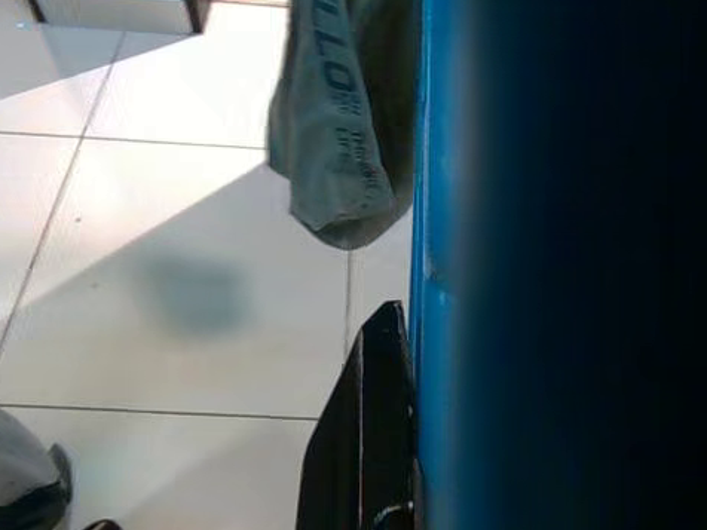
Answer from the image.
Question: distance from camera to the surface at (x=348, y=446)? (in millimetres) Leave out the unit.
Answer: 75

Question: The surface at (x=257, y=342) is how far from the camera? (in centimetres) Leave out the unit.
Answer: 91.3

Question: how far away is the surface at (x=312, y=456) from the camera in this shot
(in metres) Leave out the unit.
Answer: 0.078

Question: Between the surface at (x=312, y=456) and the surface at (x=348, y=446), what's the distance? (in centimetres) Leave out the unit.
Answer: 0.6

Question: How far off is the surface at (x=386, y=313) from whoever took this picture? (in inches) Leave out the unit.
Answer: 3.6

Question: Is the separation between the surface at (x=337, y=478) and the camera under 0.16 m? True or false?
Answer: true

